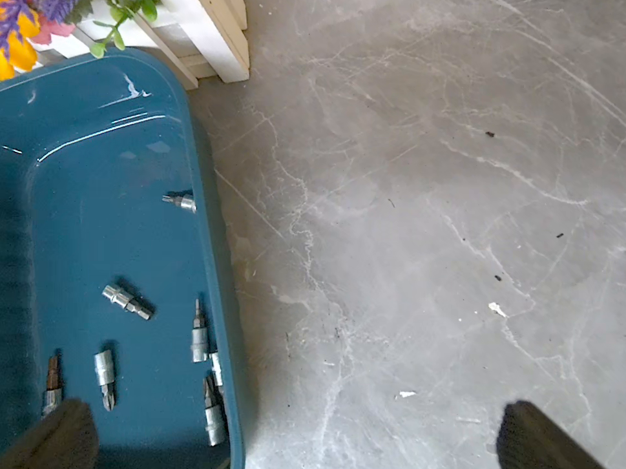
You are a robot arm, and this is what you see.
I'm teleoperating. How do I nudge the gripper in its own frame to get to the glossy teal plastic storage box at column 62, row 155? 16.5 cm left; 4.0 cm down; 22.1 cm forward
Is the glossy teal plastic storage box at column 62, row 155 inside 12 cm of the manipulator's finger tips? Nope
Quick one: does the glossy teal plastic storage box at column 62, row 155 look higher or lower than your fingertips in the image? Higher
